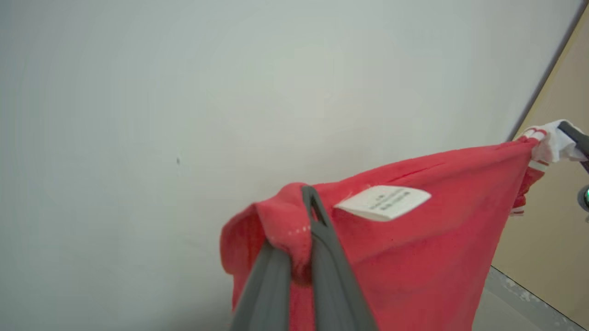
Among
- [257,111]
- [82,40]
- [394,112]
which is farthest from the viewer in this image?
[394,112]

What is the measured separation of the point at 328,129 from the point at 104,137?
12.32 inches

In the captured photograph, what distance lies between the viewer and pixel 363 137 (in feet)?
1.464

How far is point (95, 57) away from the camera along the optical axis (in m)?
0.218

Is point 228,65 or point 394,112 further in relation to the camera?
point 394,112

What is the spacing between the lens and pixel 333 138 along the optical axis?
410 millimetres

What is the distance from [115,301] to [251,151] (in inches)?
12.91

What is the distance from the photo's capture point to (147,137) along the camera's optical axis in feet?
0.896

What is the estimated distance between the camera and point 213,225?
1.234ft

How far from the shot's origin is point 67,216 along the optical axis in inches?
10.60

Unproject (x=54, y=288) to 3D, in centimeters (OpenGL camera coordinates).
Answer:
(-33.7, -18.4, -29.7)

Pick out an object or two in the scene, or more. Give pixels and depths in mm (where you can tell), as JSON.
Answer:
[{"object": "white label", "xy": [384, 202]}, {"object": "pale wall", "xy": [184, 92], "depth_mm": 268}, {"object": "beige panel", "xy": [562, 207]}]

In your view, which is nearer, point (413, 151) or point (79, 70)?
point (79, 70)

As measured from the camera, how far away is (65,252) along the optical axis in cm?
28.5

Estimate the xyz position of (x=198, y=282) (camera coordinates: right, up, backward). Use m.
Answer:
(-0.176, -0.230, -0.413)

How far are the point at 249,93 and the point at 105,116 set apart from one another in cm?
16.4

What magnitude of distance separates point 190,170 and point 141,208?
0.083 meters

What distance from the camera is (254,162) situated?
1.176 feet
